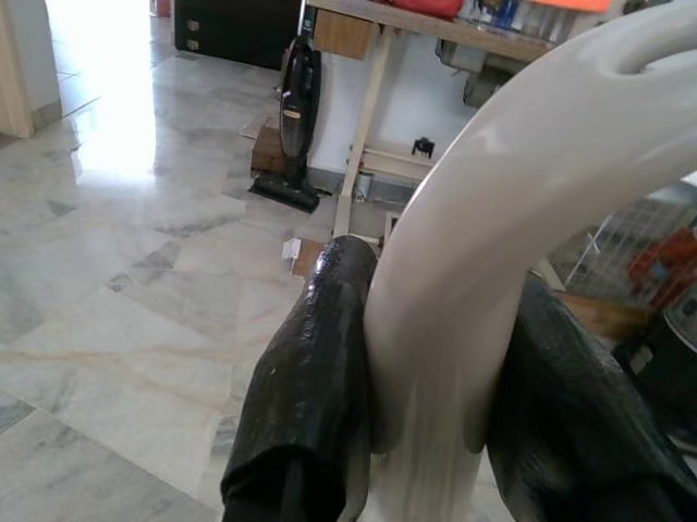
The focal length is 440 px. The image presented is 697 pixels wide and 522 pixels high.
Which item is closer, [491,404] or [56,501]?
[491,404]

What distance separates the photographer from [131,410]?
83.5 centimetres

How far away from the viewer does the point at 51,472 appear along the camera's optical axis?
0.731 m

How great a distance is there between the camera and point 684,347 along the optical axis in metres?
1.019

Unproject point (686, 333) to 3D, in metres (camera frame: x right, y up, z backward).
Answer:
(0.790, -0.183, -1.026)

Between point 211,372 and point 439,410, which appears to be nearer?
point 439,410

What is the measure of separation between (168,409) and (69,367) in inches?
8.83

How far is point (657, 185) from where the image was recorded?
61mm

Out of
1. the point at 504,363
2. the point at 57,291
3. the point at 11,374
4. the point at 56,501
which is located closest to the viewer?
the point at 504,363

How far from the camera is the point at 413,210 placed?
0.060 meters

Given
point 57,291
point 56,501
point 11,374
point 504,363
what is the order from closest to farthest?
point 504,363 < point 56,501 < point 11,374 < point 57,291

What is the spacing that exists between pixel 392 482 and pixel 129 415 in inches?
35.53

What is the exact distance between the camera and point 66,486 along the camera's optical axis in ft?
2.363

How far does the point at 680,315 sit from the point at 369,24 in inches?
39.78

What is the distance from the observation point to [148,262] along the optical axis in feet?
3.825

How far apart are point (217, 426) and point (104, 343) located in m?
0.319

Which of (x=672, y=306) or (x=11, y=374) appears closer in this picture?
(x=11, y=374)

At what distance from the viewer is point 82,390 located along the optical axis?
33.29 inches

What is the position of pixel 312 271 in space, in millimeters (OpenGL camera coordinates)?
(-7, -3, -80)

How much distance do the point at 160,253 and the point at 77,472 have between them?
1.962 feet

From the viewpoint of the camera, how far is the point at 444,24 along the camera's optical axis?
98.1 centimetres

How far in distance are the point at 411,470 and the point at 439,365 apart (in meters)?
0.024

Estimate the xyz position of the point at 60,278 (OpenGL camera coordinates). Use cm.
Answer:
(-69.3, -5.7, -105.0)
